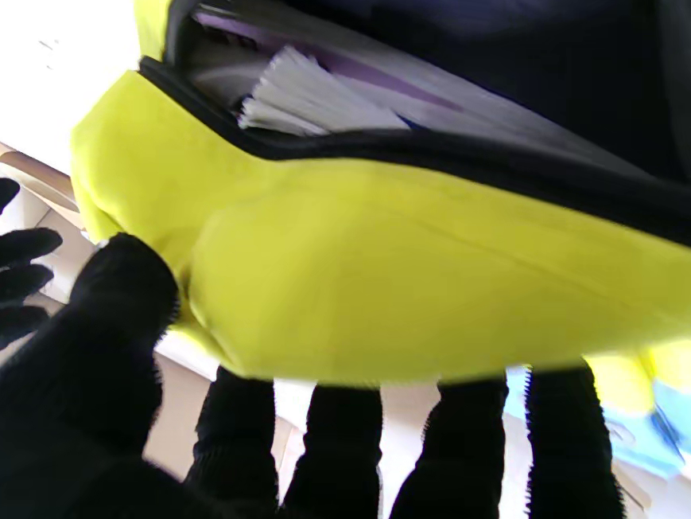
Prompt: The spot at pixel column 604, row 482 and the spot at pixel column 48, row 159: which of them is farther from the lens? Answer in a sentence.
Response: The more distant is the spot at pixel column 48, row 159.

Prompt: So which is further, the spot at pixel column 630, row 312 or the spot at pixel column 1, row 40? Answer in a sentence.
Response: The more distant is the spot at pixel column 1, row 40.

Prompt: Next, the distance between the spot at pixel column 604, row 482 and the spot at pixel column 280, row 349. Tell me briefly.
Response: Close to 0.082 m.

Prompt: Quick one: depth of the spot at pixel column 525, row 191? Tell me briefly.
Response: 0.091 m from the camera.

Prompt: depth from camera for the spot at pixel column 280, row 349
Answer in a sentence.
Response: The spot at pixel column 280, row 349 sits about 0.096 m away.

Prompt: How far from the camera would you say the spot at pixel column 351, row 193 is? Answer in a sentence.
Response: It's 0.100 m away.

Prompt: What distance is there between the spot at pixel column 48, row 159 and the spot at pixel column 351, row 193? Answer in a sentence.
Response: I'd say 0.820 m.

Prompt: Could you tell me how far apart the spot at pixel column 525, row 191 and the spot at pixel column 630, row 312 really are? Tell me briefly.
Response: Somewhere around 0.031 m.

